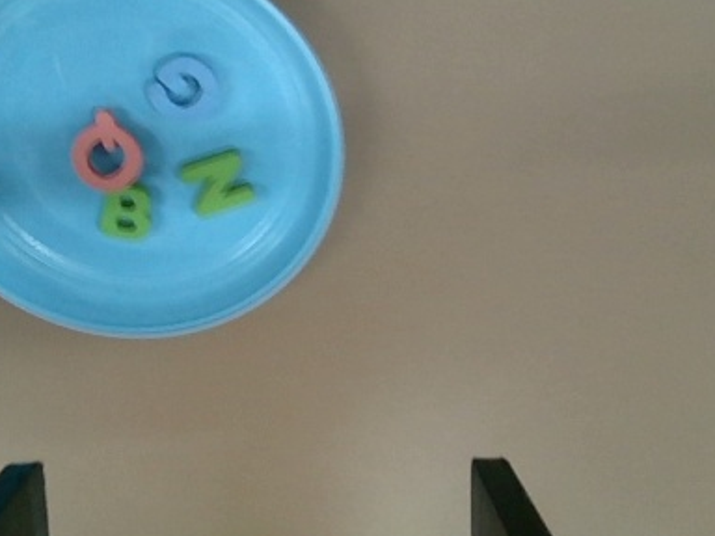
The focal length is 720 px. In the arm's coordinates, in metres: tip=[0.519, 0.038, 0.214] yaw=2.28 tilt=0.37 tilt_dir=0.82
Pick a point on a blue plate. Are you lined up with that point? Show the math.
Blue plate: pixel (84, 40)
Going straight down, the gripper lands at: (259, 131)
Gap right in the picture ≈ -0.077 m
Gap up in the picture ≈ 0.047 m
Picture right, in the arm's axes = (cos(yaw), sin(yaw)) = (cos(2.28), sin(2.28)) = (-0.651, 0.759)
Picture up, in the arm's axes = (-sin(yaw), cos(yaw)) = (-0.759, -0.651)
Move = gap right · picture right + gap up · picture up = -0.077 · (-0.651, 0.759) + 0.047 · (-0.759, -0.651) = (0.014, -0.089) m
Target = tip + move = (0.519, 0.038) + (0.014, -0.089) = (0.533, -0.051) m
Length of the move = √(0.014² + (-0.089)²) = 0.090 m
Lined up (within 0.02 m)? 0.090 ≥ 0.02, so no
